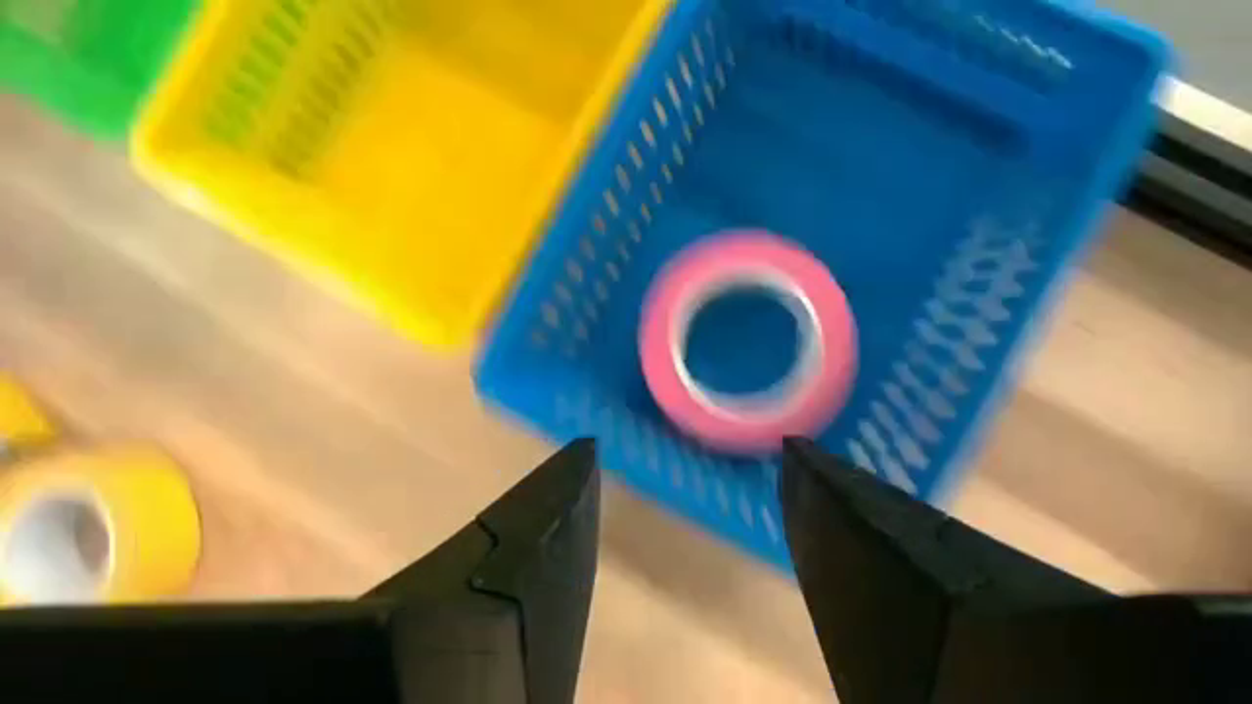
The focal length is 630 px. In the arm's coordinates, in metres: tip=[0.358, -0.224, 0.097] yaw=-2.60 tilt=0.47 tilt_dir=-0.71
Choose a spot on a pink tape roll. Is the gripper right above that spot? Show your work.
Pink tape roll: at (740, 423)
Where the gripper would land: (714, 438)
Offset right in the image ≈ 0.008 m
Offset up in the image ≈ 0.003 m
Image right, in the arm's axes = (cos(yaw), sin(yaw)) = (cos(-2.60), sin(-2.60)) = (-0.857, -0.516)
Image up, in the arm's axes = (-sin(yaw), cos(yaw)) = (0.516, -0.857)
Move = offset right × image right + offset up × image up = 0.008 × (-0.857, -0.516) + 0.003 × (0.516, -0.857) = (-0.005, -0.007) m
Target = tip + move = (0.358, -0.224) + (-0.005, -0.007) = (0.353, -0.231) m
Length of the move = √((-0.005)² + (-0.007)²) = 0.009 m
Lined up (within 0.02 m)? 0.009 < 0.02, so yes
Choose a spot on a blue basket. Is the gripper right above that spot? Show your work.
Blue basket: at (906, 130)
Where the gripper would land: (714, 438)
Offset right in the image ≈ 0.062 m
Offset up in the image ≈ 0.098 m
Image right, in the arm's axes = (cos(yaw), sin(yaw)) = (cos(-2.60), sin(-2.60)) = (-0.857, -0.516)
Image up, in the arm's axes = (-sin(yaw), cos(yaw)) = (0.516, -0.857)
Move = offset right × image right + offset up × image up = 0.062 × (-0.857, -0.516) + 0.098 × (0.516, -0.857) = (-0.003, -0.116) m
Target = tip + move = (0.358, -0.224) + (-0.003, -0.116) = (0.355, -0.340) m
Length of the move = √((-0.003)² + (-0.116)²) = 0.116 m
Lined up (within 0.02 m)? 0.116 ≥ 0.02, so no
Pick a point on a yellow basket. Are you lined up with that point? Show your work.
Yellow basket: at (366, 128)
Where the gripper would land: (714, 438)
Offset right in the image ≈ -0.123 m
Offset up in the image ≈ 0.106 m
Image right, in the arm's axes = (cos(yaw), sin(yaw)) = (cos(-2.60), sin(-2.60)) = (-0.857, -0.516)
Image up, in the arm's axes = (-sin(yaw), cos(yaw)) = (0.516, -0.857)
Move = offset right × image right + offset up × image up = -0.123 × (-0.857, -0.516) + 0.106 × (0.516, -0.857) = (0.160, -0.027) m
Target = tip + move = (0.358, -0.224) + (0.160, -0.027) = (0.518, -0.251) m
Length of the move = √(0.160² + (-0.027)²) = 0.162 m
Lined up (within 0.02 m)? 0.162 ≥ 0.02, so no
